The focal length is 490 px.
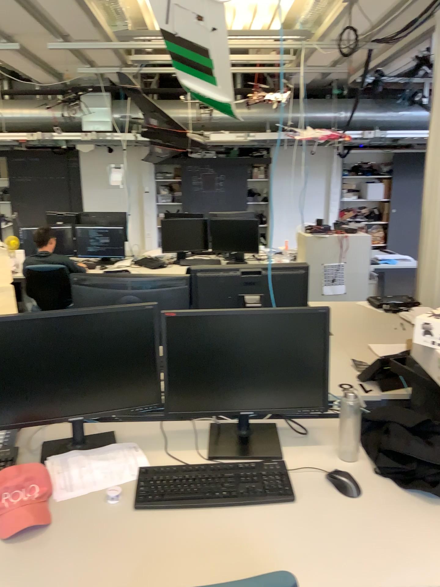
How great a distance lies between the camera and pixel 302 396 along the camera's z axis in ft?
5.35

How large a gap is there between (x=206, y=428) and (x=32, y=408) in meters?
0.60

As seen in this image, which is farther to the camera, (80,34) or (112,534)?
(80,34)

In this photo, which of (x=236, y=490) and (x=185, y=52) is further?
(x=185, y=52)

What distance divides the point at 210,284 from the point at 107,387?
0.80 meters

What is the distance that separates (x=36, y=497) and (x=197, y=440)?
1.85 feet

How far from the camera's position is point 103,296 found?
2260mm

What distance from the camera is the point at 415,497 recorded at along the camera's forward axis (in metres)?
1.39

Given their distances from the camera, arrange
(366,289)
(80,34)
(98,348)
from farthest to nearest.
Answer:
1. (366,289)
2. (80,34)
3. (98,348)

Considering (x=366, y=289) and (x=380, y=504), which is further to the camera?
(x=366, y=289)

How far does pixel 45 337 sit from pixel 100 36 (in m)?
3.51

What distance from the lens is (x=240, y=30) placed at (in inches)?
163

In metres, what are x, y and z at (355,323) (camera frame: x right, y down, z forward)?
(0.84, 0.22, 3.01)

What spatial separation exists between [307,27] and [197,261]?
119 inches

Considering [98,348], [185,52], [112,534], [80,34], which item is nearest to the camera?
[112,534]

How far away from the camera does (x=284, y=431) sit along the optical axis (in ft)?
5.77

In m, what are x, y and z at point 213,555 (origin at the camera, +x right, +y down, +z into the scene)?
(-0.01, 0.65, 1.18)

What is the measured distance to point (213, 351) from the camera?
160 centimetres

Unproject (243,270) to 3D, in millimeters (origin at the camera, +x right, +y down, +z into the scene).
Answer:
(109, -75, 2230)

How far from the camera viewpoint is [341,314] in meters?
3.22

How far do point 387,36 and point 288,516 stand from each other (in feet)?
13.5

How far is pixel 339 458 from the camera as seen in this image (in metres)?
1.58

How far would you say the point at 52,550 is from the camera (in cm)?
120
